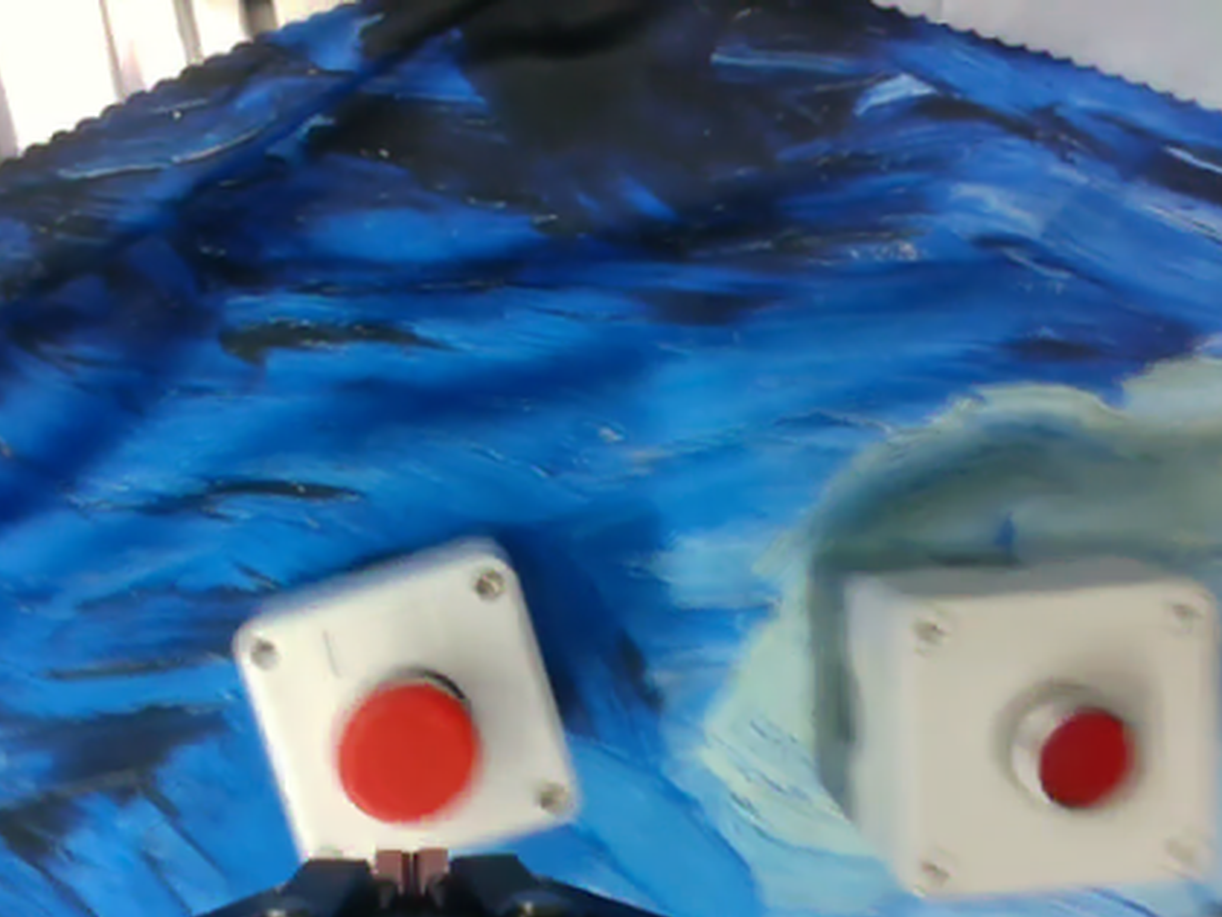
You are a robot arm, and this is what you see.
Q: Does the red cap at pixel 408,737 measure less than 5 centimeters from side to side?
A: yes
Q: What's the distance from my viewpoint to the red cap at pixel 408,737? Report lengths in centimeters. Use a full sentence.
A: The range from the camera to the red cap at pixel 408,737 is 30.2 centimeters.
